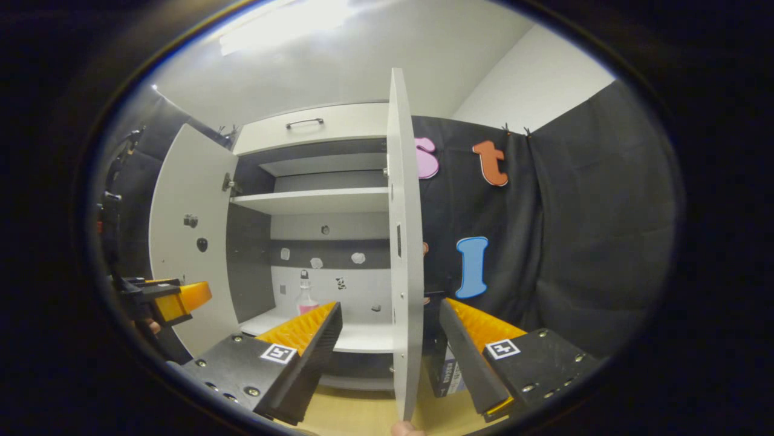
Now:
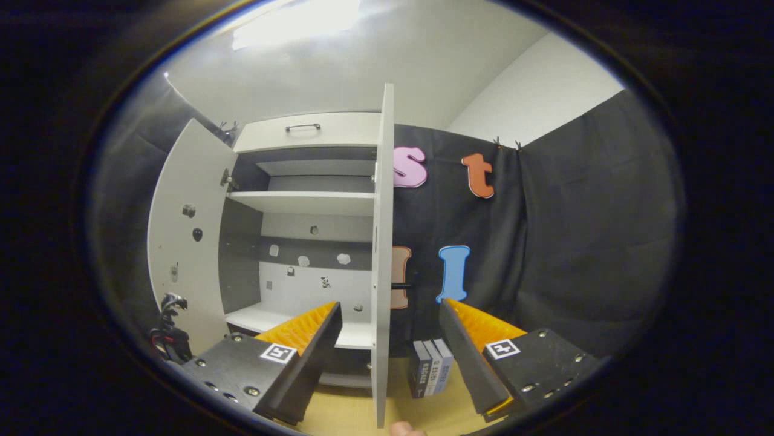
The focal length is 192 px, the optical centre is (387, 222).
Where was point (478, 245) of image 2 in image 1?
[496, 235]
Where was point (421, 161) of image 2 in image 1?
[431, 151]
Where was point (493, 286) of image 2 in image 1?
[513, 277]
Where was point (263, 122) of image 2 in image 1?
[262, 121]
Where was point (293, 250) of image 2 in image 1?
[305, 252]
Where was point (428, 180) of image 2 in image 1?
[440, 171]
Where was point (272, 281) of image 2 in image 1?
[285, 285]
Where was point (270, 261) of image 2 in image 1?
[282, 265]
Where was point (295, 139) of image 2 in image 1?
[297, 136]
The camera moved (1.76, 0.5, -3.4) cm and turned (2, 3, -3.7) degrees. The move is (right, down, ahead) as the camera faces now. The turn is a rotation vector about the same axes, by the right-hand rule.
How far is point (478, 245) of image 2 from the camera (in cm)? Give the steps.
In image 1: (496, 235)
Lens distortion: too large to triangulate
Depth ≈ 82.4 cm
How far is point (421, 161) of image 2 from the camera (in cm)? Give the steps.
In image 1: (431, 151)
Lens distortion: too large to triangulate
Depth ≈ 88.1 cm
